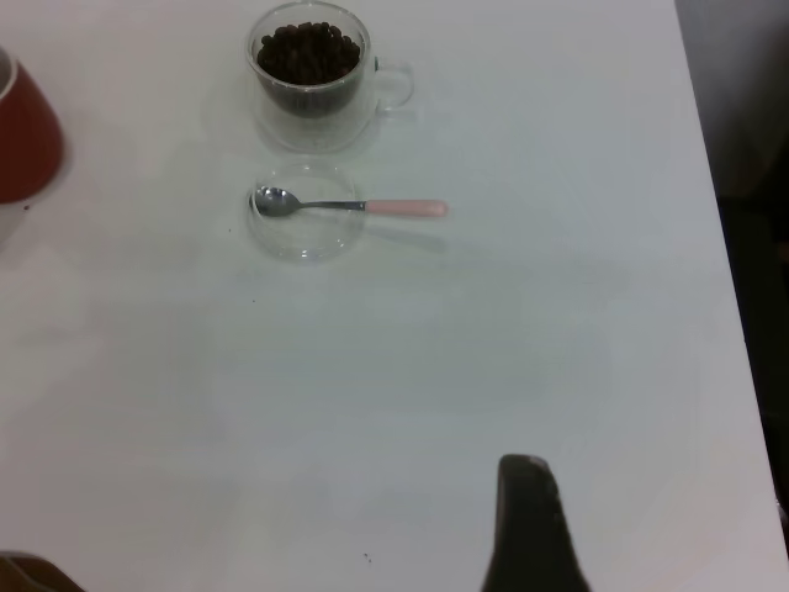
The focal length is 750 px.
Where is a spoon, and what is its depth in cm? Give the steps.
Pixel: (273, 202)
Edge pixels: (250, 201), (443, 201)
Size in the image = 443 - 250 = 193 px
Real size ≈ 14.0 cm
Distance = focal length · real size / size in the image = 750 · 14.0 / 193 = 54.4 cm
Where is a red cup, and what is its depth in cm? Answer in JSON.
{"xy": [31, 136], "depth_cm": 51.0}
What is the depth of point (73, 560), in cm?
42.8
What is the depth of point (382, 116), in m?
0.590
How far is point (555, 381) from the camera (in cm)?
49.0
